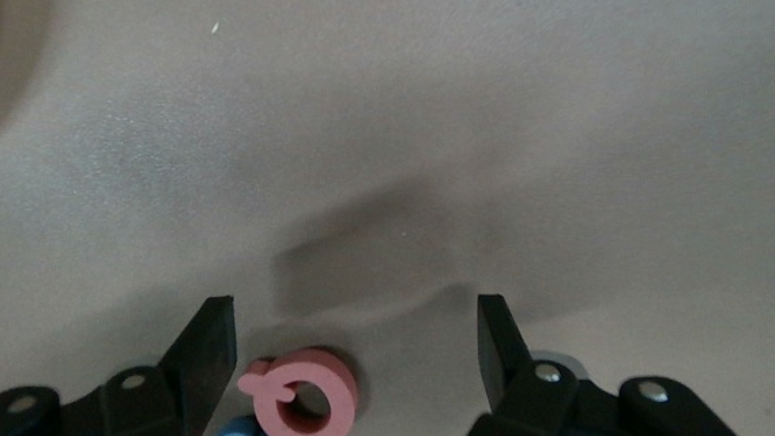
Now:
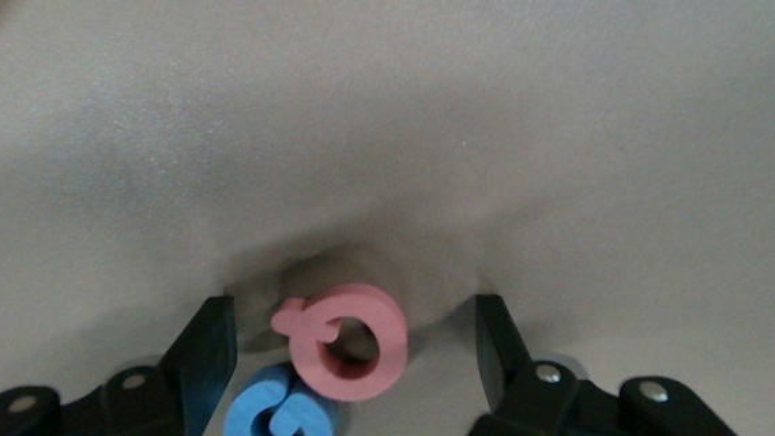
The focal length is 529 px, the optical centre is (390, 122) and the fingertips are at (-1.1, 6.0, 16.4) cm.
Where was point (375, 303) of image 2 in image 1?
[327, 370]
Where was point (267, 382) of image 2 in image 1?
[235, 434]
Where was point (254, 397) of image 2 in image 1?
out of view
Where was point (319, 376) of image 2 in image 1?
[279, 430]
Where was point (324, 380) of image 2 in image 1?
[284, 434]
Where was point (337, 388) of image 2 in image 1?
out of view
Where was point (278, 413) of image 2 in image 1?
out of view
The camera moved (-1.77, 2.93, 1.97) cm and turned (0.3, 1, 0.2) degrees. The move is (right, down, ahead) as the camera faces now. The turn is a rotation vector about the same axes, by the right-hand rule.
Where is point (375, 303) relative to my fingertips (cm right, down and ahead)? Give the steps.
In image 1: (327, 370)
Lens distortion: small
Corrected for the turn = (327, 370) rotated by (-0.3, -1, -0.2) degrees = (318, 374)
Shift in y = 374 - 303 = 71 px
Pixels from centre = 374 - 122 = 252 px
Depth = (focal length * move down - pixels from centre * move ahead) / shift = (529 * 2.93 - 252 * 1.97) / 71 = (1549.97 - 496.44) / 71 = 1053.53 / 71 = 14.8 cm
Right of the camera = (x - centre x) * depth / focal length = (375 - 390) * 14.8 / 529 = -0.4 cm
Down from the camera = (y - centre y) * depth / focal length = (303 - 122) * 14.8 / 529 = 5.1 cm
From the fingertips = (right, down, depth) - fingertips = (-0.4, 5.1, 14.8) - (-1.1, 6.0, 16.4) = (0.7, -0.9, -1.6) cm
If I closed now, would that point be between the fingertips? maybe
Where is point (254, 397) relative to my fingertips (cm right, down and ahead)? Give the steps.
In image 1: out of view, so can't triangulate
Depth ~ 14.7 cm
Right of the camera = (x - centre x) * depth / focal length = (254 - 390) * 14.7 / 529 = -3.8 cm
Down from the camera = (y - centre y) * depth / focal length = (397 - 122) * 14.7 / 529 = 7.6 cm
From the fingertips = (right, down, depth) - fingertips = (-3.8, 7.6, 14.7) - (-1.1, 6.0, 16.4) = (-2.7, 1.6, -1.7) cm
If I closed now, would that point be between the fingertips? maybe
